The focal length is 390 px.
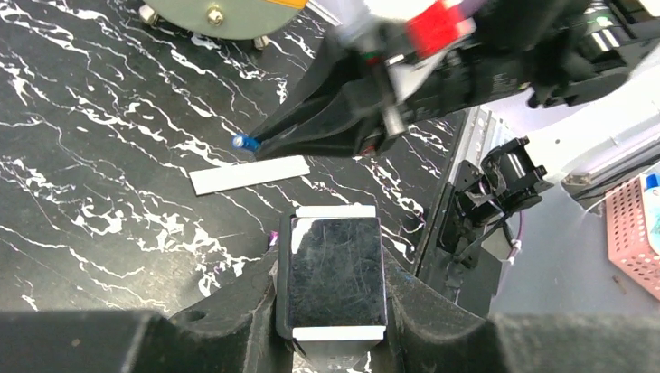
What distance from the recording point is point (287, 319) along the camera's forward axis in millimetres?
81

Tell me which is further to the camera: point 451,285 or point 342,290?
point 451,285

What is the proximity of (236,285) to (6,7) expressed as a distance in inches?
21.80

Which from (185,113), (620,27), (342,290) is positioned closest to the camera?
(342,290)

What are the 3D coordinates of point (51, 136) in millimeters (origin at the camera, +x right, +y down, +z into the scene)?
(-285, -51, 402)

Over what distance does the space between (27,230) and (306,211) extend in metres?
0.374

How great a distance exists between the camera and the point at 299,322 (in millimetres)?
80

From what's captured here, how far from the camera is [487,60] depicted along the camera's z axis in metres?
0.253

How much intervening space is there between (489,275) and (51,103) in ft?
1.957

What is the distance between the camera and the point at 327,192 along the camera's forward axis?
0.519 meters

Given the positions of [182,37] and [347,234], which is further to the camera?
[182,37]

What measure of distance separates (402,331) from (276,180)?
17.02 inches

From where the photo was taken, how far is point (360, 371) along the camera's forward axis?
412 millimetres

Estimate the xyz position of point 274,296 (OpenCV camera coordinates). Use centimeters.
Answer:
(-1.3, 2.5, 8.8)

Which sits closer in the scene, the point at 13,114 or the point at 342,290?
the point at 342,290

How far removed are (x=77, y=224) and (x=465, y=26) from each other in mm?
374

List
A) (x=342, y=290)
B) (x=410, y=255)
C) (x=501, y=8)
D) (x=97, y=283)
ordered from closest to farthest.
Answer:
(x=342, y=290), (x=501, y=8), (x=97, y=283), (x=410, y=255)

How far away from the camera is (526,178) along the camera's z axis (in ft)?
1.608

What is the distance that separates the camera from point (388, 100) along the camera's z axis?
0.227 meters

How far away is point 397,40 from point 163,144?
1.163ft

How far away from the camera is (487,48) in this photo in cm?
23.9

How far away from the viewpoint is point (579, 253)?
2.302ft

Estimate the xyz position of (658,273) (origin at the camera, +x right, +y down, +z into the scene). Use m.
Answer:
(0.603, 0.159, 0.692)
